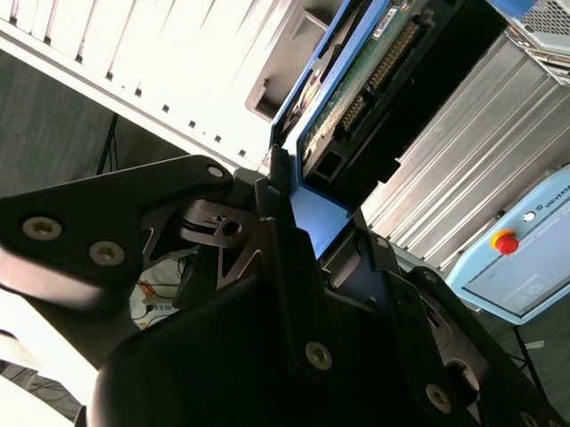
Question: Need depth of the spot at (373, 53) from the camera. Give it in cm.
Answer: About 11.6 cm

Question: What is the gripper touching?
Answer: The gripper is touching a blue part of a device with an exposed circuit board.

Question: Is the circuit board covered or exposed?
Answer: The circuit board is exposed.

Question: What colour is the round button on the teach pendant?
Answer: The round button is red.

